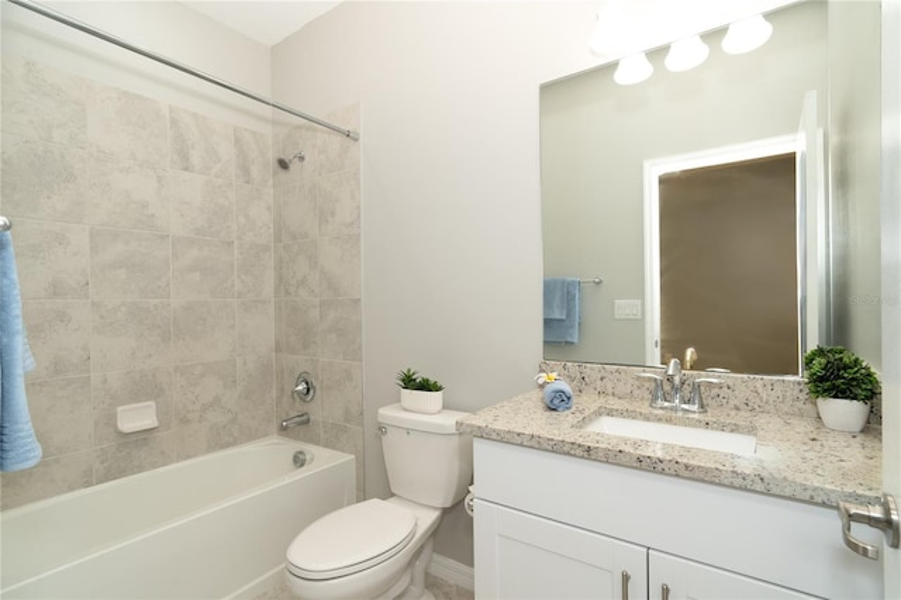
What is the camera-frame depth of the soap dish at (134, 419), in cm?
193.5
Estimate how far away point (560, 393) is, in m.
1.287
